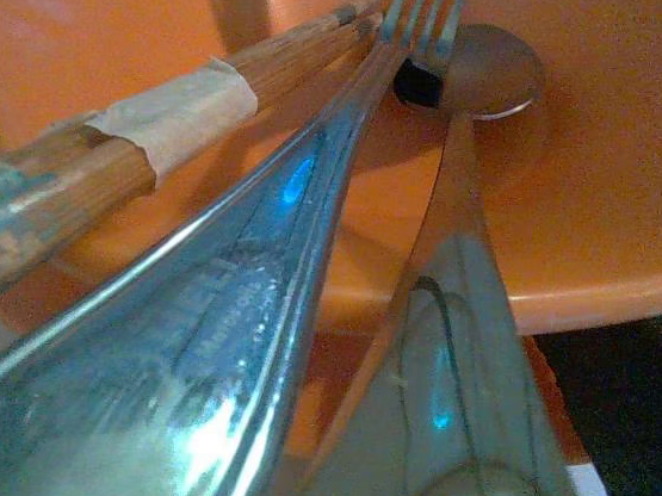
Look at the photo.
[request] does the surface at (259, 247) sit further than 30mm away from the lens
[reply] Yes.
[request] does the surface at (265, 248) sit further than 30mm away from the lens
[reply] Yes.
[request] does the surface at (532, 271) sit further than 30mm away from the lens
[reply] Yes.
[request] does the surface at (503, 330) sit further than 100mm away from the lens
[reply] No.
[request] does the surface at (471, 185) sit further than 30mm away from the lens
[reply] Yes.
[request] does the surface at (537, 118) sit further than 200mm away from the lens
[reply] No.
